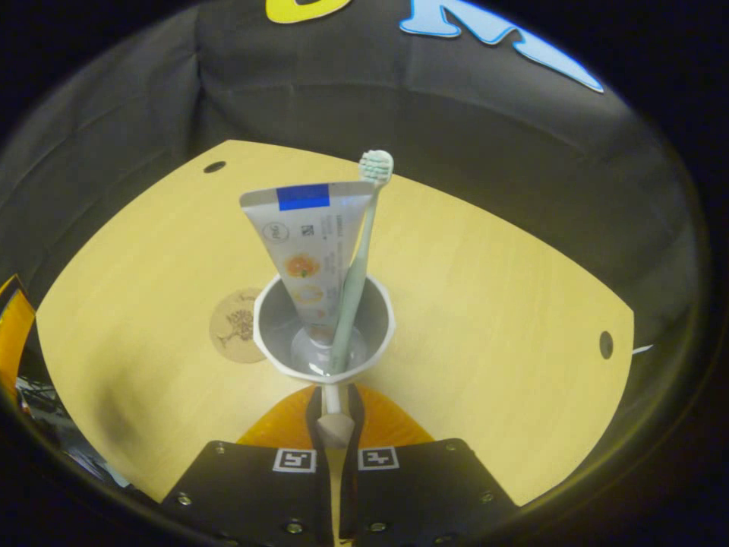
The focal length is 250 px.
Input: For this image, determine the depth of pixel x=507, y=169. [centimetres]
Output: 30.0 cm.
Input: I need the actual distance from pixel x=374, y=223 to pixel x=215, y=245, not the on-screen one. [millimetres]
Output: 225 mm.
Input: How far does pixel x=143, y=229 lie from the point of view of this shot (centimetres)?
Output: 30.5 cm.
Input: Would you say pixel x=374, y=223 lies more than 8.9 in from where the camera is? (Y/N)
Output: Y.
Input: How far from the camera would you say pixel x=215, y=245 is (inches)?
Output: 11.4 in.
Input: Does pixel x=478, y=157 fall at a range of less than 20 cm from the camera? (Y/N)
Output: N.
